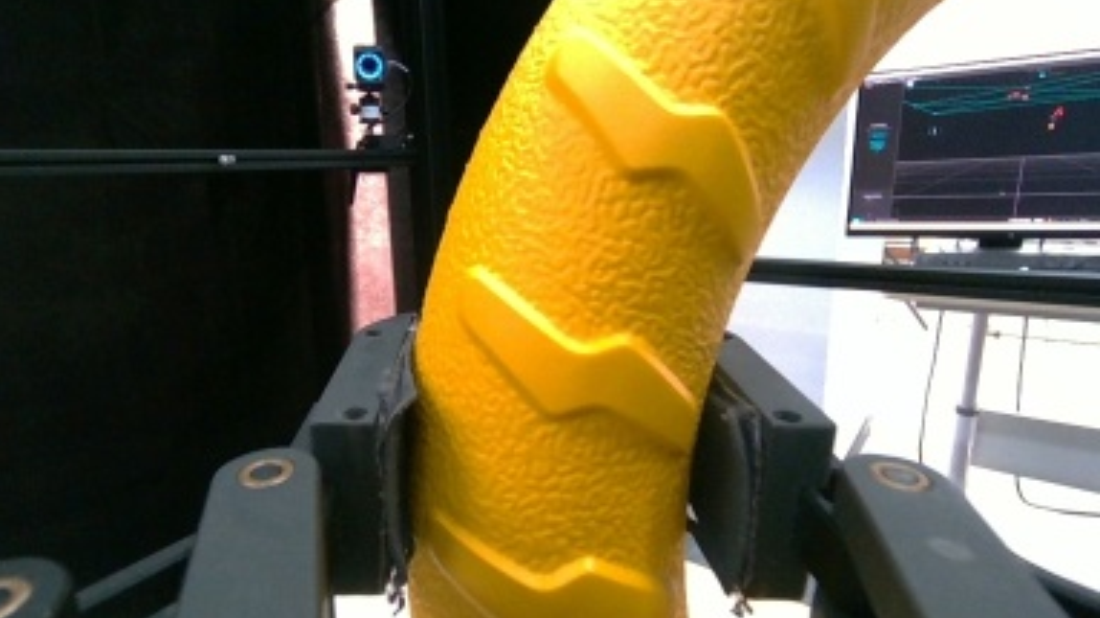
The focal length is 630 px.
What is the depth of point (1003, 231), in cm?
126.8
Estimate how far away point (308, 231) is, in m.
1.40
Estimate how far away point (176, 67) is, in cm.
111.9
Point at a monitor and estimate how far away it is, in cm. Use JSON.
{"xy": [975, 150], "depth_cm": 126.8}
